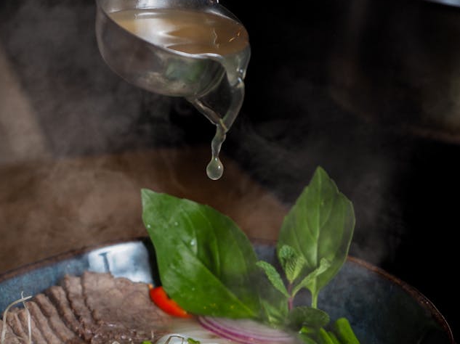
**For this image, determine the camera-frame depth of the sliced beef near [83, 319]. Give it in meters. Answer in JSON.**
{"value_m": 0.506}

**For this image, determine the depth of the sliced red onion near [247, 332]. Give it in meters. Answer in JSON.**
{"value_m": 0.517}

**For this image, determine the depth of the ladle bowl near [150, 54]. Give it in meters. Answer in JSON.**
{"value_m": 0.467}

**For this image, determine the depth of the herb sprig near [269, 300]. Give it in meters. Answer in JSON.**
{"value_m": 0.521}

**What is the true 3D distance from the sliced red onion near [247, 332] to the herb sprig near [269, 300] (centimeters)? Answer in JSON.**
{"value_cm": 1.7}

